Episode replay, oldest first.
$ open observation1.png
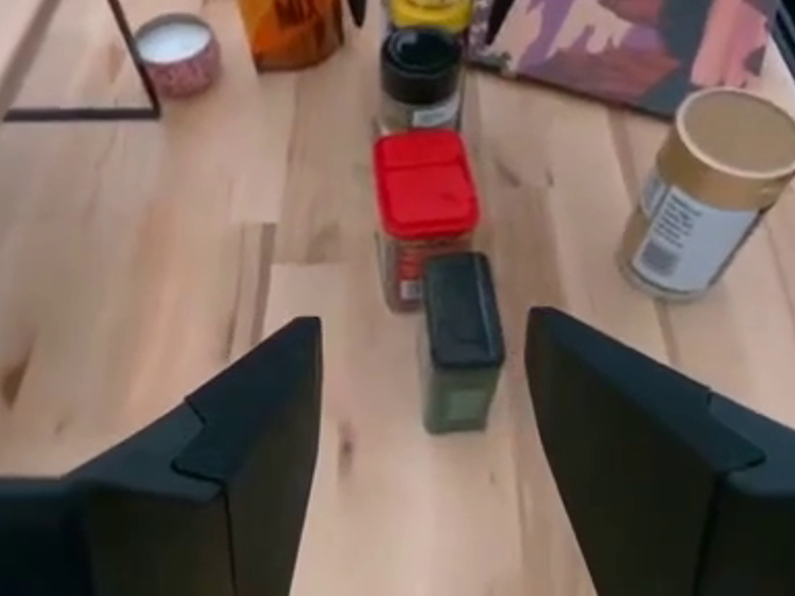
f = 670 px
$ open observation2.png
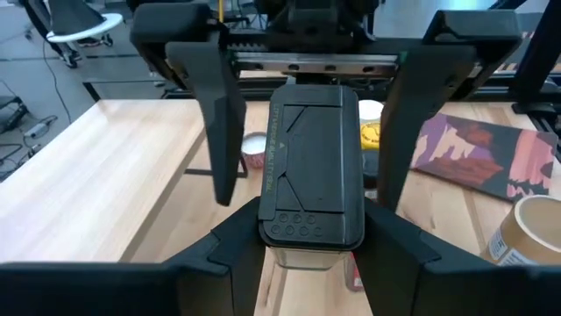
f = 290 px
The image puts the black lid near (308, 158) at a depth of 88 mm.
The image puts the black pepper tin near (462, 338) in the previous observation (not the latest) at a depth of 284 mm.
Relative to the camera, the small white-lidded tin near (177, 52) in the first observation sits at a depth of 475 mm.
